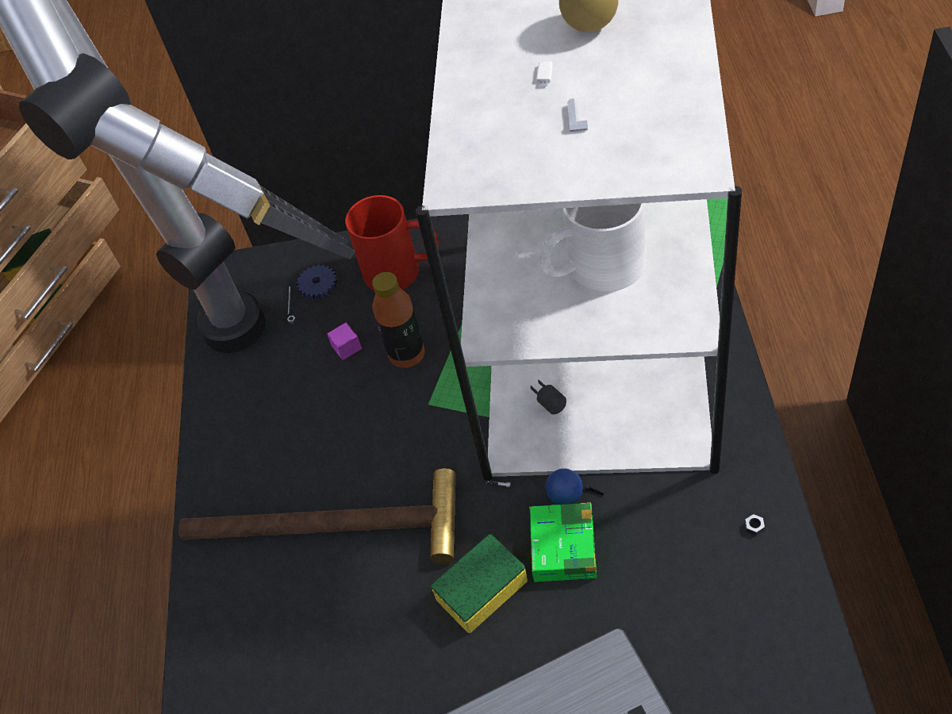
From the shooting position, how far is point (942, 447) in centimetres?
166.0

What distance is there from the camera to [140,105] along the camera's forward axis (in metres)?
2.95

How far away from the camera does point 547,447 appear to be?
1330 mm

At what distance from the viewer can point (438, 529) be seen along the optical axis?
126.4 cm

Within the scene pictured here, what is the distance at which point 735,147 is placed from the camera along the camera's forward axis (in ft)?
8.42

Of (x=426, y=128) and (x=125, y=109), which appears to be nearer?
(x=125, y=109)

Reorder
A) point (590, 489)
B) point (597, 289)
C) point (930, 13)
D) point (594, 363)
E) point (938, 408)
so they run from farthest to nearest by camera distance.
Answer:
point (930, 13) > point (938, 408) > point (594, 363) > point (590, 489) > point (597, 289)

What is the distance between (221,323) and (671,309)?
0.63 metres

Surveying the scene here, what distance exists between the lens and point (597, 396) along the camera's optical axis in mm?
1364

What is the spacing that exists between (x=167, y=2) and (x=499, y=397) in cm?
79.3

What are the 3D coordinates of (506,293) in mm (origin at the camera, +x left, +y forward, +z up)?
(-33, 1187, 67)

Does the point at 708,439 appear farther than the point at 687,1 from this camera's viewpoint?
Yes

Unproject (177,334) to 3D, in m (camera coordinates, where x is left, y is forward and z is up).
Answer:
(0.659, 2.454, 0.050)

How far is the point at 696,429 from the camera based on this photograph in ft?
4.32

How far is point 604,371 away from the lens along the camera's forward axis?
1384mm

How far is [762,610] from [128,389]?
1.60 m

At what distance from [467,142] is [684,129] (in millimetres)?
193
